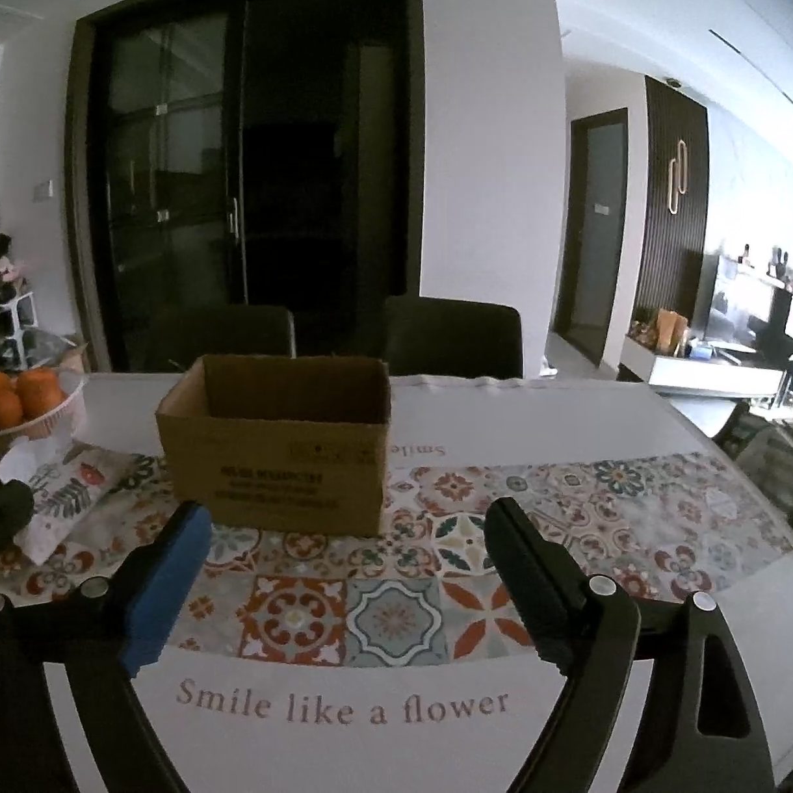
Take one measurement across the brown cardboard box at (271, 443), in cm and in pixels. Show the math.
Physical size ≈ 20.3 cm
Edge pixels: (269, 528), (274, 357)
Size in pixels = √((274 − 269)² + (528 − 357)²) = 171 px
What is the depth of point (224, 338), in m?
0.85
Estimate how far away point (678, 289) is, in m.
2.12
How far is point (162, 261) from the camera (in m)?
1.60
